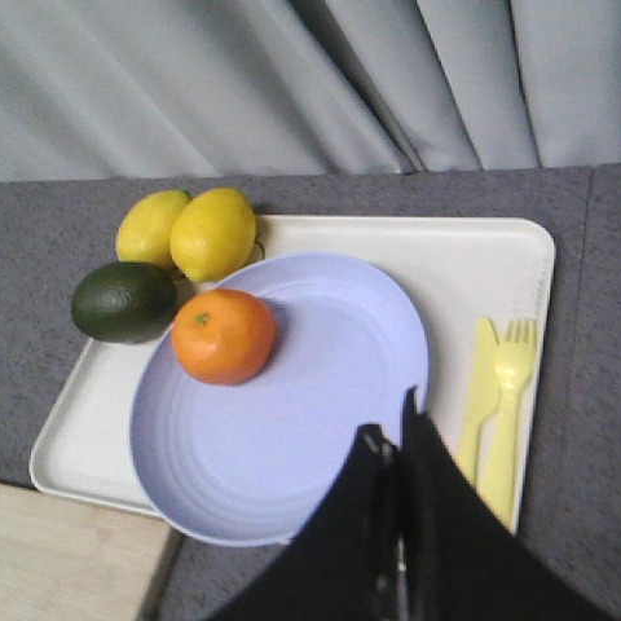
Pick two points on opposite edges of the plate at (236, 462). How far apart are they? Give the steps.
True size ≈ 22.3 cm
Edges: (150, 500), (397, 286)
Size in pixels = sqrt((397 - 150)^2 + (500 - 286)^2) = 327 px
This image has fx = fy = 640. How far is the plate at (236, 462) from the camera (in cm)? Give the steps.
Depth = focal length * true size / size in pixels = 640 * 22.3 / 327 = 43.6 cm
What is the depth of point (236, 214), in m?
0.528
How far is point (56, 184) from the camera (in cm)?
70.3
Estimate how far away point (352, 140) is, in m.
0.565
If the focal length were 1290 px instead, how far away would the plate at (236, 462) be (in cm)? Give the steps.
Depth = focal length * true size / size in pixels = 1290 * 22.3 / 327 = 88.0 cm
